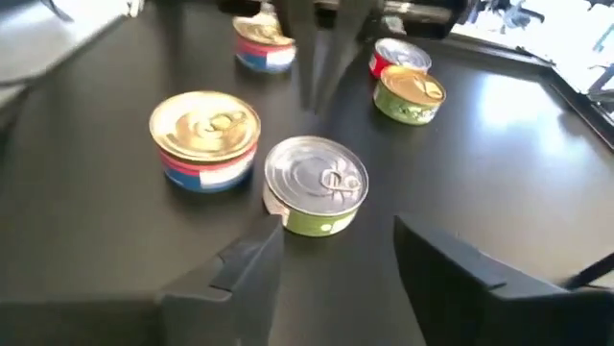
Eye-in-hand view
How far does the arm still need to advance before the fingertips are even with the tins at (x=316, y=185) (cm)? 11.9 centimeters
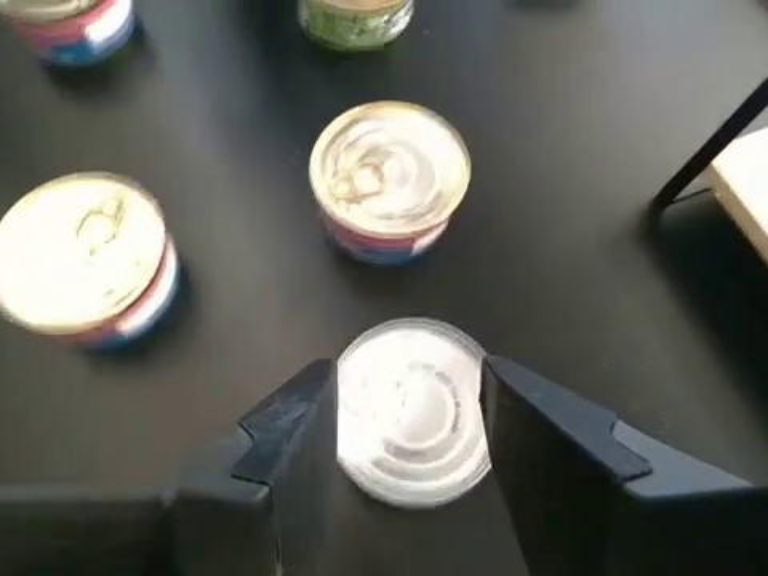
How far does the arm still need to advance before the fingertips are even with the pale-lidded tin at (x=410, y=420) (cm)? 10.9 centimeters
